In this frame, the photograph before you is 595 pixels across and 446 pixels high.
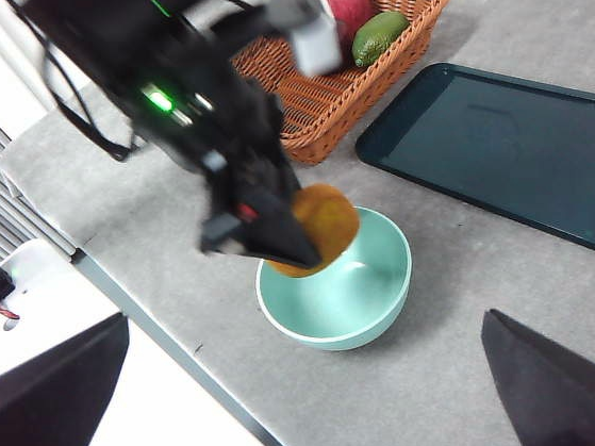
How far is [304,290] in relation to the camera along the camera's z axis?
405 millimetres

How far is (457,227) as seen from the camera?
1.360 feet

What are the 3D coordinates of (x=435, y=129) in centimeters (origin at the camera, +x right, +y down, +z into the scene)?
(14.2, -9.7, 49.0)

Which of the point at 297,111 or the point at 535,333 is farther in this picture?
the point at 297,111

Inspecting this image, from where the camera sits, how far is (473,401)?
326 mm

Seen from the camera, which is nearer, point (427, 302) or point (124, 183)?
point (427, 302)

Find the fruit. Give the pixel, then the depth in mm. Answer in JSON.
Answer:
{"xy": [329, 224], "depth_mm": 312}

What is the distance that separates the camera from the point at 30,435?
88mm

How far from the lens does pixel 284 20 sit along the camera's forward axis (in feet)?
0.847

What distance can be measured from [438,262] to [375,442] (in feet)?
0.491

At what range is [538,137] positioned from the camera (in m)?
0.443

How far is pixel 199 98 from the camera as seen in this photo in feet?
0.804

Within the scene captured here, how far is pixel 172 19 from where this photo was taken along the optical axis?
227 mm

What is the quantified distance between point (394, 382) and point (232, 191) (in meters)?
0.191

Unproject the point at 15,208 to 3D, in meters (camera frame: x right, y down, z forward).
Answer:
(-0.866, -0.046, 1.497)

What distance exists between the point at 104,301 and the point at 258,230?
0.940ft

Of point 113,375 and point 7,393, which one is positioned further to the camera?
point 113,375

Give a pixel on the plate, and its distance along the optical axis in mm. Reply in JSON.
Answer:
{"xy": [510, 152], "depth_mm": 442}

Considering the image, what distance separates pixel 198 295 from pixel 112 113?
39.8 cm
